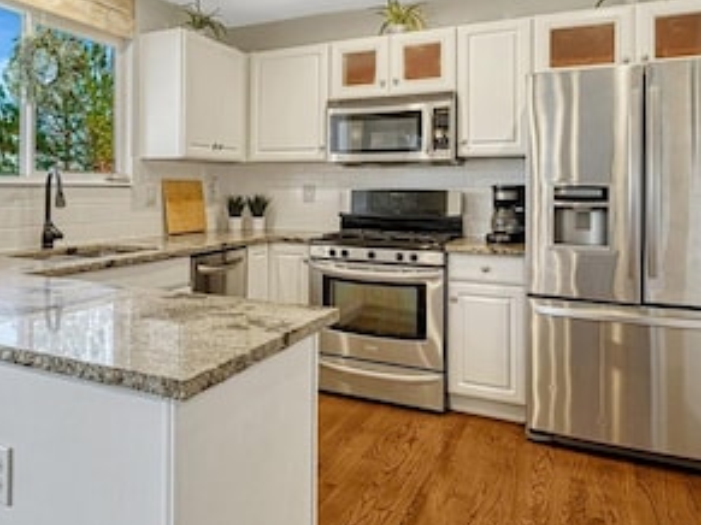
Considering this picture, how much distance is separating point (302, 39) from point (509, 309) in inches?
89.9

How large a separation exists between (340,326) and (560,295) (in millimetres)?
1174

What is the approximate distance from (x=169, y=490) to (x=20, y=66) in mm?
2496

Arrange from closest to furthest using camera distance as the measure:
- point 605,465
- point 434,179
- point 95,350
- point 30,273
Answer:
point 95,350 → point 30,273 → point 605,465 → point 434,179

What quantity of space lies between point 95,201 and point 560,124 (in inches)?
95.9

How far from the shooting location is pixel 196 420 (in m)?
1.15

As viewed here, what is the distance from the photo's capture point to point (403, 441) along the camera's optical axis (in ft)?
11.5

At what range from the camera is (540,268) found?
356 centimetres

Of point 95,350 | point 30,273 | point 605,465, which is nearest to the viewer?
point 95,350

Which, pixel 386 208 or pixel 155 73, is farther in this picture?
pixel 386 208

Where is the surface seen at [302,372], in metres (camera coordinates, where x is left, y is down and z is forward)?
(0.12, 0.25, 1.58)

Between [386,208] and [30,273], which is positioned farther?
[386,208]

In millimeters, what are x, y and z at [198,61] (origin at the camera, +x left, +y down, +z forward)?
(930, -1244, 3899)

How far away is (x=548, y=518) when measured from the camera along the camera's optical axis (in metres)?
2.84

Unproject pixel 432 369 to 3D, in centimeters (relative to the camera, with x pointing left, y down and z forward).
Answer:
(-39, 56, 390)

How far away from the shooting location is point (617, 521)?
2.89 m

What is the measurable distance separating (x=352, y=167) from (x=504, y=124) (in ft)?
3.51

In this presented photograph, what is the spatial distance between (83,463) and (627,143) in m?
2.91

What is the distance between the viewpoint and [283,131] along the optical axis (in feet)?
14.6

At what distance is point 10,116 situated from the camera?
119 inches

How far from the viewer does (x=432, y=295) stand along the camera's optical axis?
151 inches

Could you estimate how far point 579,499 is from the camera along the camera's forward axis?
3052 mm
